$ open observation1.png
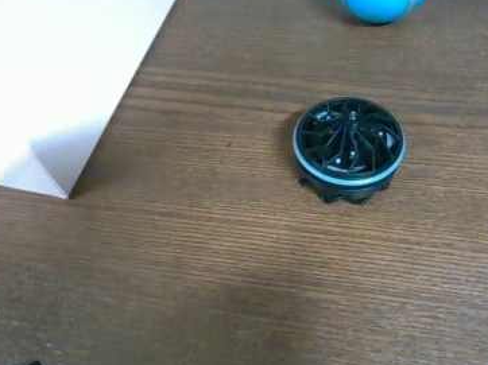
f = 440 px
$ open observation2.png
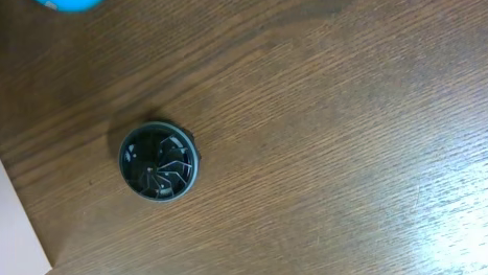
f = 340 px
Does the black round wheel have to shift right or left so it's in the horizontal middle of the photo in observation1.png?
left

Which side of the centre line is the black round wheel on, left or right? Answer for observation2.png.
left

